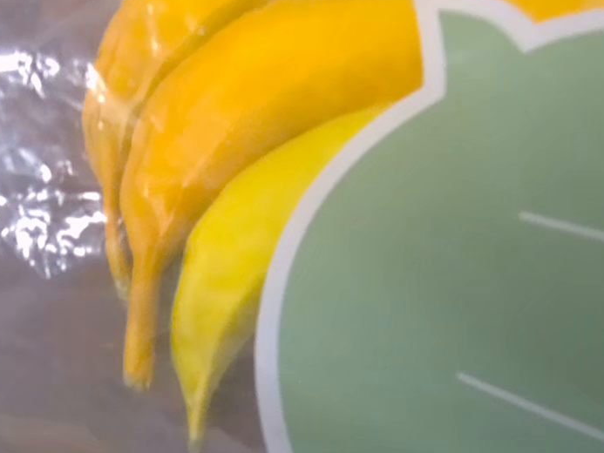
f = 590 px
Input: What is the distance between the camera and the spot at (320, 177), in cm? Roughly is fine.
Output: 11 cm.
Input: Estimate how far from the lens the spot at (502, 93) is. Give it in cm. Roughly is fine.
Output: 11 cm.
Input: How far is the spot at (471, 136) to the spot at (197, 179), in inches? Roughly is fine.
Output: 2 in.
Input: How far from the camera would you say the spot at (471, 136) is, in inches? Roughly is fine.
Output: 4 in.
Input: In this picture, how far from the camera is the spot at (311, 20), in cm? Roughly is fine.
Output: 13 cm.
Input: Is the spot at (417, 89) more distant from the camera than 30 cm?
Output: No.
